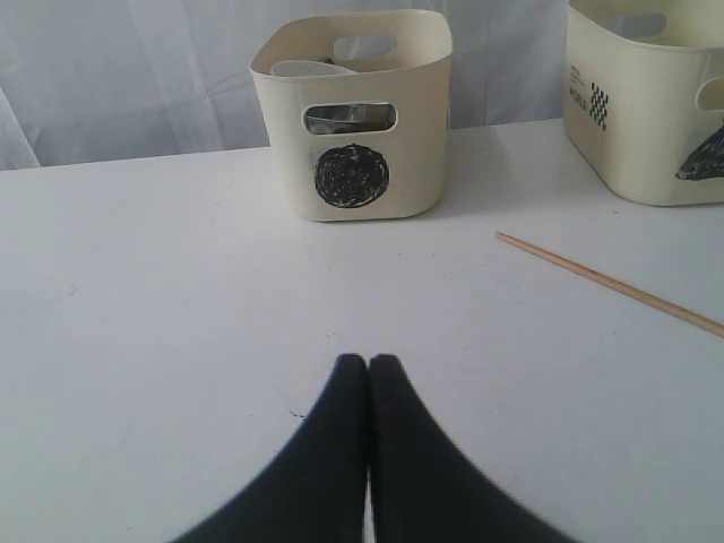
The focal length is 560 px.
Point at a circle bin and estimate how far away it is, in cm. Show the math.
Location: (356, 113)
Endpoints: (265, 120), (447, 112)
Span in the image = √((447 - 265)² + (120 - 112)²) = 182 px
Physical span ≈ 15.6 cm
Distance from the camera = focal length · physical span / span in the image = 560 · 15.6 / 182 = 48.0 cm
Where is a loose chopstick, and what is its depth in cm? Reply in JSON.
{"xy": [611, 284], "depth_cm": 41.6}
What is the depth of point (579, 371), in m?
0.34
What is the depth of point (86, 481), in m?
0.31
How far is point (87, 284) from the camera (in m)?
0.48
